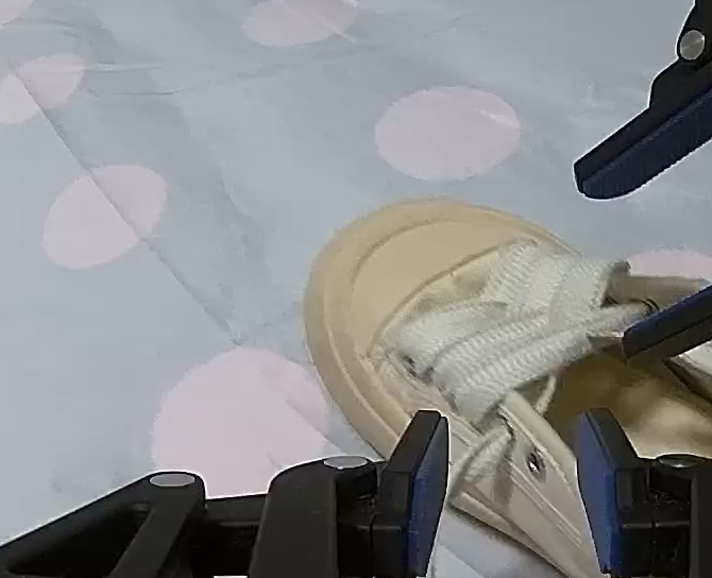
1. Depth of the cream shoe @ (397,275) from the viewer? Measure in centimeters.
27.6 centimeters.
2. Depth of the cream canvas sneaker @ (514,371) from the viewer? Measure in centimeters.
21.1 centimeters.
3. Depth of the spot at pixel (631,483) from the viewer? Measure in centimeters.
10.9 centimeters.
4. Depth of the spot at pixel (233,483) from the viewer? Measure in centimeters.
30.2 centimeters.
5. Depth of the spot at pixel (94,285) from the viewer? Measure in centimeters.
37.5 centimeters.
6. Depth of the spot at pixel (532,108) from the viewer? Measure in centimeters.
39.7 centimeters.
